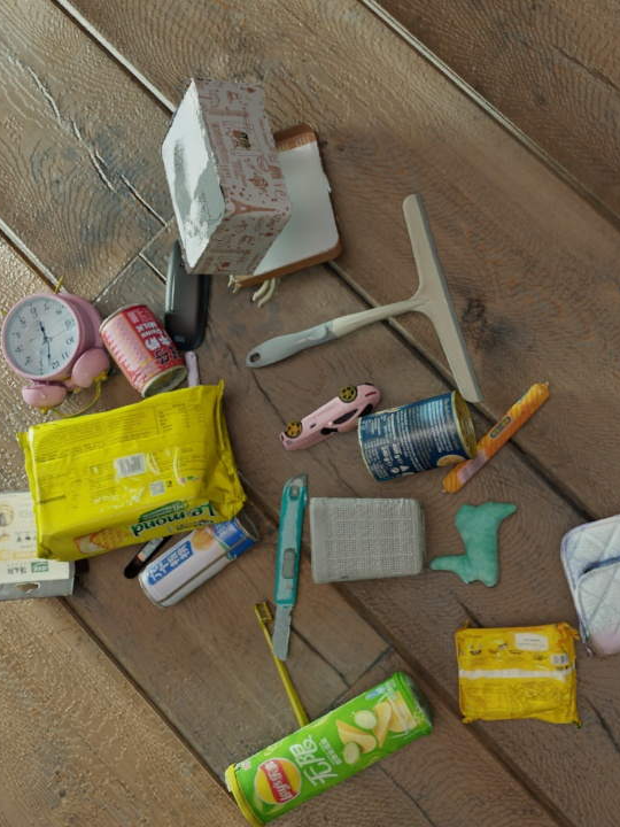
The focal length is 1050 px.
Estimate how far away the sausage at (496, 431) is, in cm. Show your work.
Edge pixels: (547, 384), (445, 491)
True size across the line of sight ≈ 15.9 cm
Apparent size = √((547 − 445)² + (491 − 384)²) = 148 px
Depth = focal length × true size / apparent size = 1050 × 15.9 / 148 = 112.8 cm
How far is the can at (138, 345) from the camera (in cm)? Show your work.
Edge pixels: (116, 310), (169, 391)
True size across the line of sight ≈ 11.0 cm
Apparent size = √((169 − 116)² + (391 − 310)²) = 97 px
Depth = focal length × true size / apparent size = 1050 × 11.0 / 97 = 119.1 cm
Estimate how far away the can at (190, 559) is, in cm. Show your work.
Edge pixels: (147, 595), (250, 518)
True size across the line of sight ≈ 14.4 cm
Apparent size = √((250 − 147)² + (595 − 518)²) = 129 px
Depth = focal length × true size / apparent size = 1050 × 14.4 / 129 = 117.2 cm
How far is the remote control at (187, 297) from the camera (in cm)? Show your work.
Edge pixels: (180, 246), (172, 341)
True size across the line of sight ≈ 11.1 cm
Apparent size = √((180 − 172)² + (341 − 246)²) = 95 px
Depth = focal length × true size / apparent size = 1050 × 11.1 / 95 = 122.7 cm
